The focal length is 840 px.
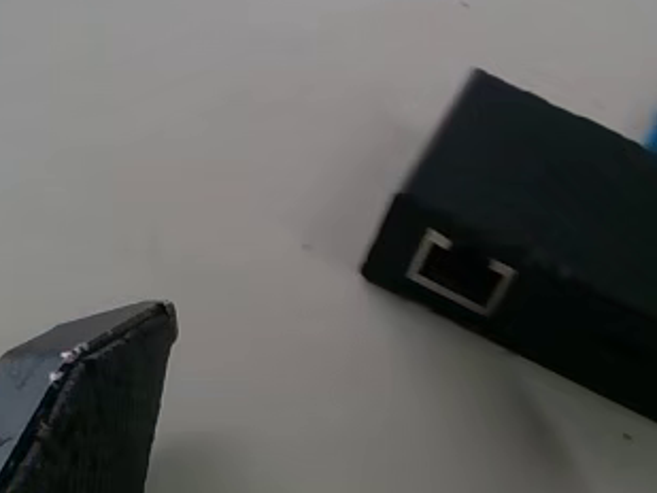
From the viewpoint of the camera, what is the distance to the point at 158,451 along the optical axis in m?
0.108

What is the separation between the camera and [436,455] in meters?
0.124

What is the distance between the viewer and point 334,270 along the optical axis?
0.473 feet

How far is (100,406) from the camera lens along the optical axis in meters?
0.079

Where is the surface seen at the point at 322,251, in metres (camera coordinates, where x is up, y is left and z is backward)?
(-0.001, 0.001, -0.147)

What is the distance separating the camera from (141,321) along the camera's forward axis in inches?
3.65

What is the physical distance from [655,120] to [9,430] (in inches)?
6.54

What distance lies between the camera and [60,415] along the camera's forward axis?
0.231ft

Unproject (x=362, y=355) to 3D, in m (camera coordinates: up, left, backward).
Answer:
(-0.017, -0.006, -0.133)

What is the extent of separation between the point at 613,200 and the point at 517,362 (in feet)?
0.105

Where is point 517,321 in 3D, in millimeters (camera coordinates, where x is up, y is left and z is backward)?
(-12, -31, -135)

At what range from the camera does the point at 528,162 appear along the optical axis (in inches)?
5.63

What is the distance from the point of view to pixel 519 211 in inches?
5.22

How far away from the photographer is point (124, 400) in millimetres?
85
